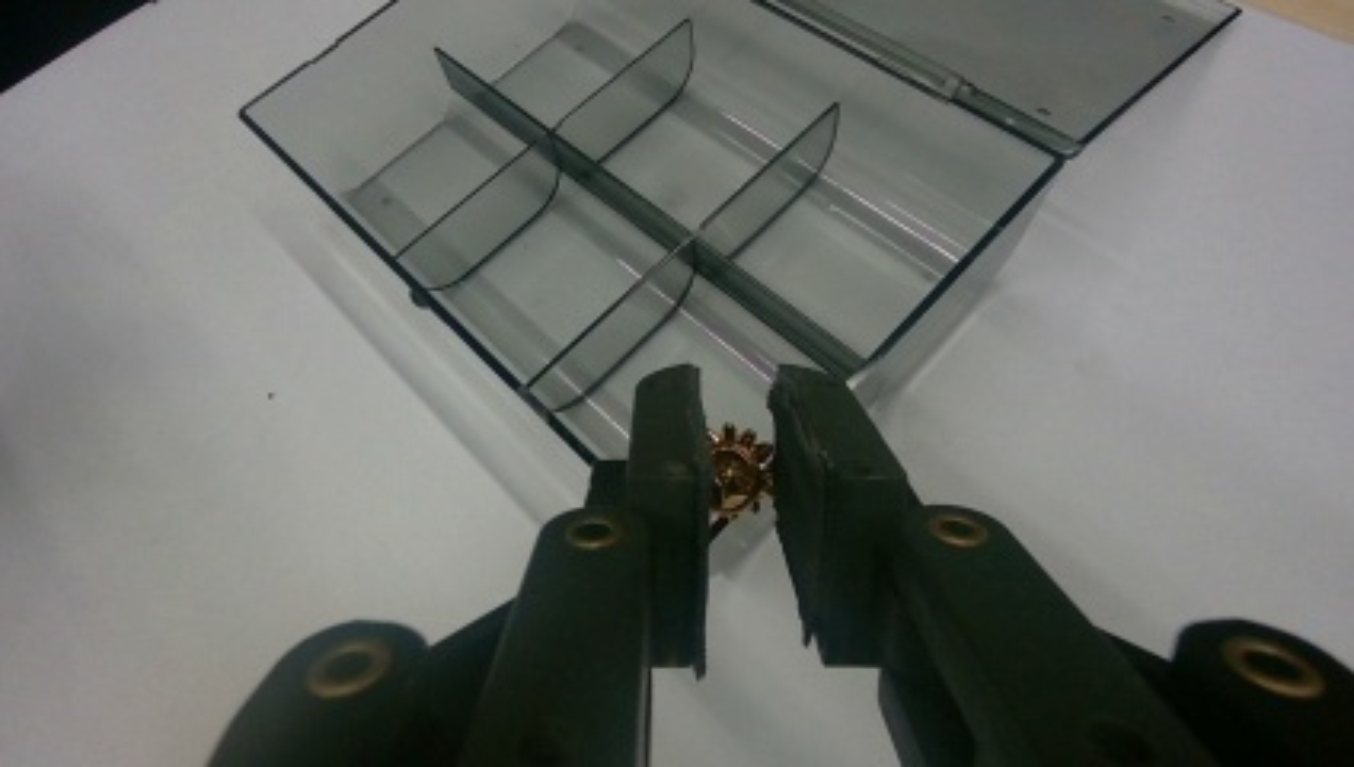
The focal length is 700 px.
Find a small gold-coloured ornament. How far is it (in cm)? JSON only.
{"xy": [739, 455], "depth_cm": 10.4}
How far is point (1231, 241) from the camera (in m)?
0.19
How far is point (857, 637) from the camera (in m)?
0.08
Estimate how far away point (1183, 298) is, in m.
0.18
